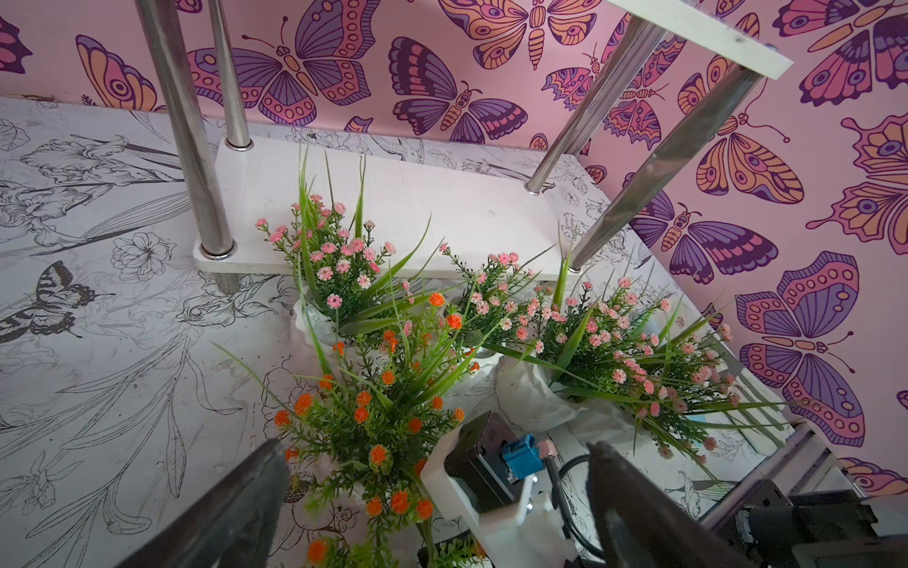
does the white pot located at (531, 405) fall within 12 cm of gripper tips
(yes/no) No
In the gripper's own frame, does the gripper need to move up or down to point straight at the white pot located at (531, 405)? down
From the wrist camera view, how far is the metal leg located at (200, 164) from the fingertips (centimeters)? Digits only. 26.2
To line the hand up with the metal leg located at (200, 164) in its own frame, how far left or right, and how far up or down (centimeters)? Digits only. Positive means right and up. (-17.8, 5.1)
